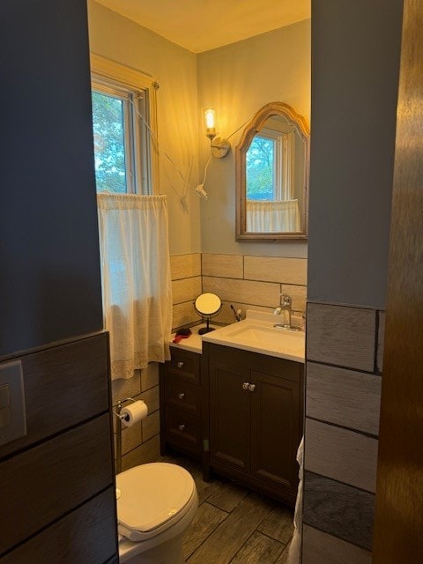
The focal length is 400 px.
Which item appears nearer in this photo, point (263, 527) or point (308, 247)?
point (308, 247)

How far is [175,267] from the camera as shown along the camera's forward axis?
2574 millimetres

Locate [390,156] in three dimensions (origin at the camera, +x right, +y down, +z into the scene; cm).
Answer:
(40, -28, 88)

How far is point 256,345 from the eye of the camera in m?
2.04

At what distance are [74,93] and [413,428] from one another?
0.72m

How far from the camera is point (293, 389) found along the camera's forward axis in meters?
1.93

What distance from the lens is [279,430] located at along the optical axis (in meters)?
2.01

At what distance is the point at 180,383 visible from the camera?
2.41 metres

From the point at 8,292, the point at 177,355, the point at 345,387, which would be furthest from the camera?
the point at 177,355

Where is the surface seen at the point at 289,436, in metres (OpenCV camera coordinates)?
(0.39, 0.77, 1.97)

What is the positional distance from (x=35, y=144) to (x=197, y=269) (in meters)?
2.12

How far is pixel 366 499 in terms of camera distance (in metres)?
1.01

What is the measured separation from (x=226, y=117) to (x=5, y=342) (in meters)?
2.23

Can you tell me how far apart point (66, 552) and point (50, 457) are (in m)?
0.19

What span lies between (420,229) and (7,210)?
57cm

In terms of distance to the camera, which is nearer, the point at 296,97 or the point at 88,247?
the point at 88,247

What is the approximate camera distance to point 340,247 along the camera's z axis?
0.97 metres

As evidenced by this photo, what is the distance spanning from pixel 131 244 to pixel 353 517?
5.36 ft

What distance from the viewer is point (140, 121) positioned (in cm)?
230

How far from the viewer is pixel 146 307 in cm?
229

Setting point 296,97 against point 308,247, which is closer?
point 308,247

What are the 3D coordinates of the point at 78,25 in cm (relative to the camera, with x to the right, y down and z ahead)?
(-23, -44, 69)

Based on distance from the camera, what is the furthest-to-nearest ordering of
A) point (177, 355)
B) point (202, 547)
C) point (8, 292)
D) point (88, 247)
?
point (177, 355)
point (202, 547)
point (88, 247)
point (8, 292)
